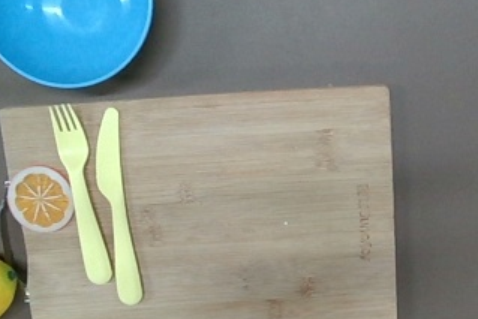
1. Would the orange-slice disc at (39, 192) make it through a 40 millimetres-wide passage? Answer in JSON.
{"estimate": false}
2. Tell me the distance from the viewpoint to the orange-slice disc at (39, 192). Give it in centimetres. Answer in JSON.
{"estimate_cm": 49}
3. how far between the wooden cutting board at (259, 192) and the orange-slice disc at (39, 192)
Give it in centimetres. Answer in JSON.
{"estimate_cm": 19}
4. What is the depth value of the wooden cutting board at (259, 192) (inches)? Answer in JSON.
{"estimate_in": 20}
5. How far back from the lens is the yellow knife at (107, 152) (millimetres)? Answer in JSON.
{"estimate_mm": 490}
